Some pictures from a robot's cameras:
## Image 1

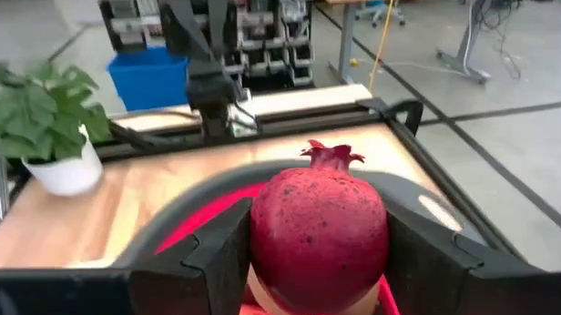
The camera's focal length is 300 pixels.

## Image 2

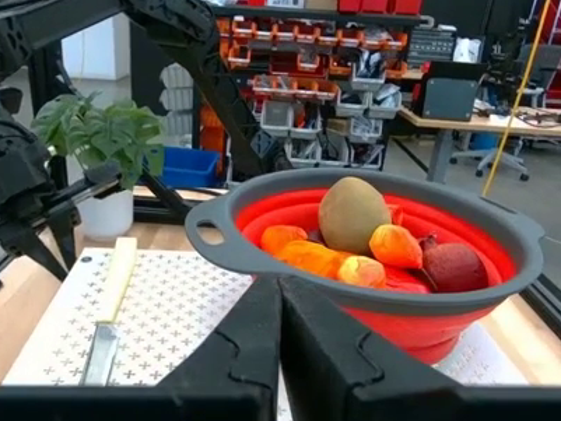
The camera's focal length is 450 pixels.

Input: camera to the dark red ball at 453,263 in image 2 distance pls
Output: 29.6 centimeters
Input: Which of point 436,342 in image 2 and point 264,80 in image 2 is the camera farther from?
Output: Point 264,80 in image 2
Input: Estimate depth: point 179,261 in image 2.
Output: 40.2 centimeters
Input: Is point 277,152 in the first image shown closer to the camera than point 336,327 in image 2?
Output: No
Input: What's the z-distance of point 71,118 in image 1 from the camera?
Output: 40.1 centimeters
